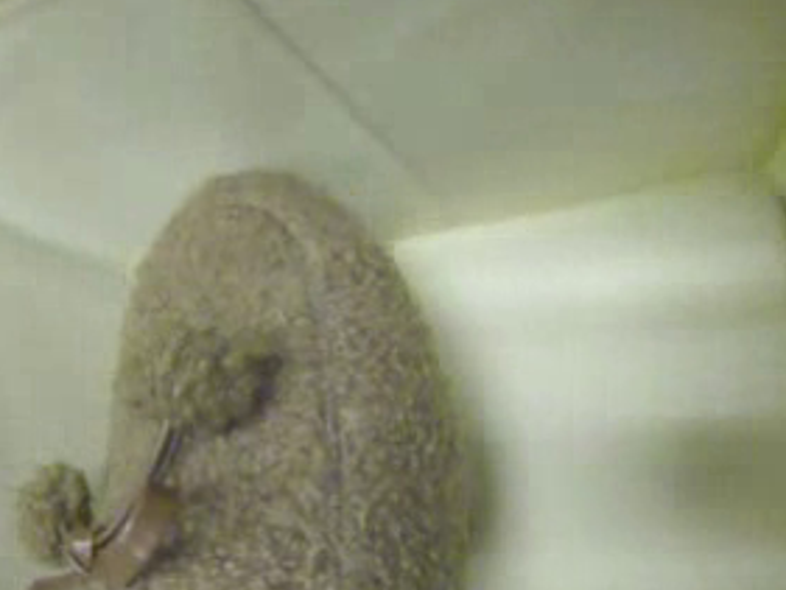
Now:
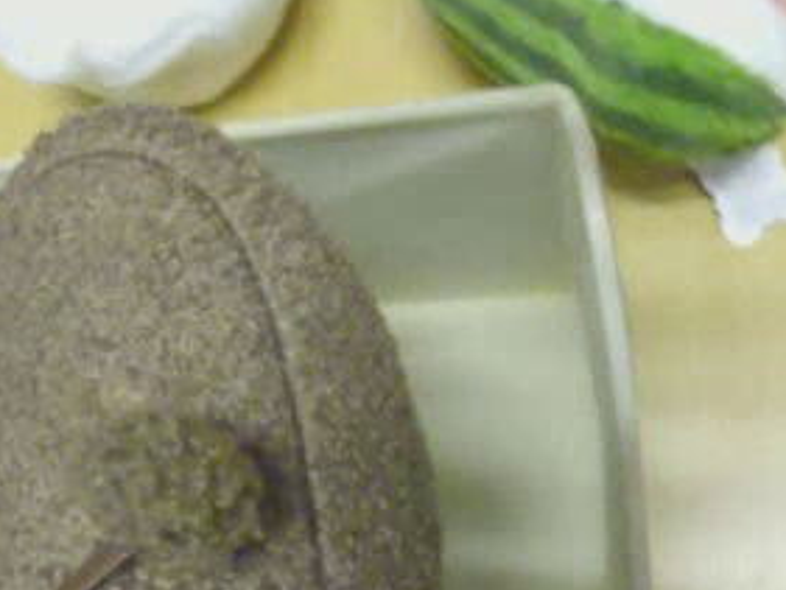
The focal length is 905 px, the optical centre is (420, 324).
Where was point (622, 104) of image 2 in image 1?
out of view
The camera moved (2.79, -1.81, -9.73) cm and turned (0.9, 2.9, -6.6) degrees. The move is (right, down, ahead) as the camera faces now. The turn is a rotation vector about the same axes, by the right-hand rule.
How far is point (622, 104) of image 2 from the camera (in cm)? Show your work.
Same point in image 1: out of view, so can't triangulate
Depth by eye ≈ 29.1 cm
